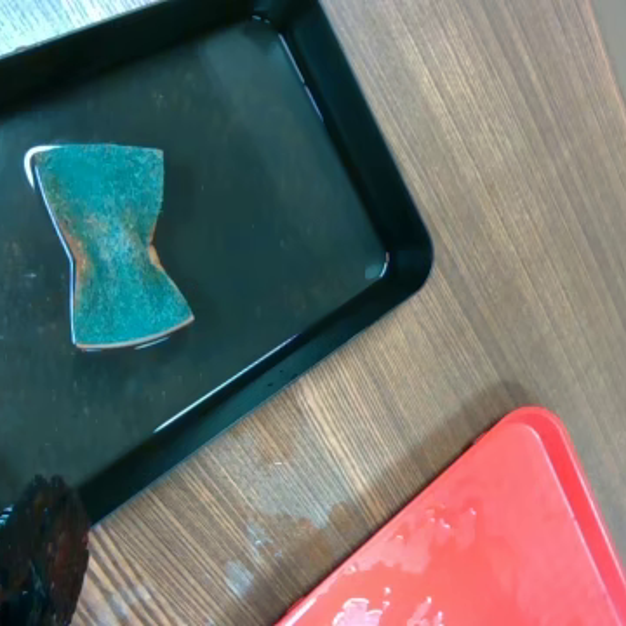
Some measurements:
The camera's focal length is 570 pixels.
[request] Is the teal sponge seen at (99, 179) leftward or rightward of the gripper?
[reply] Should be left.
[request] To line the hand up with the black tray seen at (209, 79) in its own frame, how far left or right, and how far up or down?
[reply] It's 85 mm left and 53 mm up in the gripper's frame.
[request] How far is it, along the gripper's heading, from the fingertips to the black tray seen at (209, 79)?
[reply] 259 mm forward.
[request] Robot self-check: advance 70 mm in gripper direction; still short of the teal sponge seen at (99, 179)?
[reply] Yes
